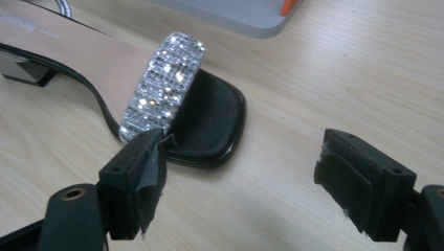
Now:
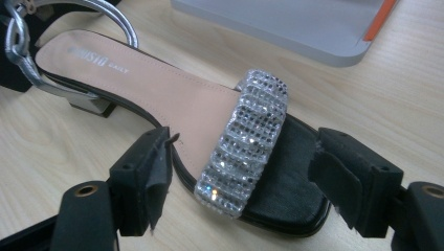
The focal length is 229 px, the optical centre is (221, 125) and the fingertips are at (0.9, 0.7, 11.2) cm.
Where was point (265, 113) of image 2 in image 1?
[178, 63]
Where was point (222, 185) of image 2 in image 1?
[141, 124]
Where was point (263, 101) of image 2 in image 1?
[177, 55]
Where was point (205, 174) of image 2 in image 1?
[126, 116]
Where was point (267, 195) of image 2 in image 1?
[185, 137]
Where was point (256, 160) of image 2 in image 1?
[168, 101]
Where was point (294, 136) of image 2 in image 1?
[212, 89]
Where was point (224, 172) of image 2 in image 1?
[141, 112]
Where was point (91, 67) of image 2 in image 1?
[19, 32]
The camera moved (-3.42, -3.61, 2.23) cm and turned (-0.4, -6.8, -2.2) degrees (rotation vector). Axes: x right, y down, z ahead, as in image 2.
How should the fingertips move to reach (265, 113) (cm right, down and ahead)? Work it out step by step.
Same point in image 1: (178, 63)
Lens distortion: small
With the camera's turn undone = (178, 63) rotated by (0.4, 6.8, 2.2) degrees = (208, 61)
Disparity in x = 208 - 265 = -57 px
Pixels from centre = 208 - 221 = -13 px
Depth = (focal length × move right - pixels from centre × move ahead) / disparity = (229 × (-3.42) - (-13) × 2.23) / (-57) = (-783.18 - (-28.99)) / (-57) = -754.19 / (-57) = 13.2 cm
Right of the camera = (x - centre x) × depth / focal length = (265 - 221) × 13.2 / 229 = 2.5 cm
Down from the camera = (y - centre y) × depth / focal length = (113 - 125) × 13.2 / 229 = -0.7 cm
From the fingertips = (right, down, depth) - fingertips = (2.5, -0.7, 13.2) - (0.9, 0.7, 11.2) = (1.6, -1.4, 2.0) cm
Between the fingers? no
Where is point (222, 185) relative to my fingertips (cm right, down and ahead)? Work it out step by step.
Same point in image 1: (141, 124)
Lens distortion: small
With the camera's turn undone = (141, 124) rotated by (0.4, 6.8, 2.2) degrees = (171, 120)
Disparity in y = 120 - 185 = -65 px
Pixels from centre = 120 - 125 = -5 px
Depth = (focal length × move down - pixels from centre × move ahead) / disparity = (229 × (-3.61) - (-5) × 2.23) / (-65) = (-826.69 - (-11.15)) / (-65) = -815.54 / (-65) = 12.5 cm
Right of the camera = (x - centre x) × depth / focal length = (222 - 221) × 12.5 / 229 = 0.1 cm
Down from the camera = (y - centre y) × depth / focal length = (185 - 125) × 12.5 / 229 = 3.3 cm
From the fingertips = (right, down, depth) - fingertips = (0.1, 3.3, 12.5) - (0.9, 0.7, 11.2) = (-0.8, 2.6, 1.3) cm
Between the fingers? no
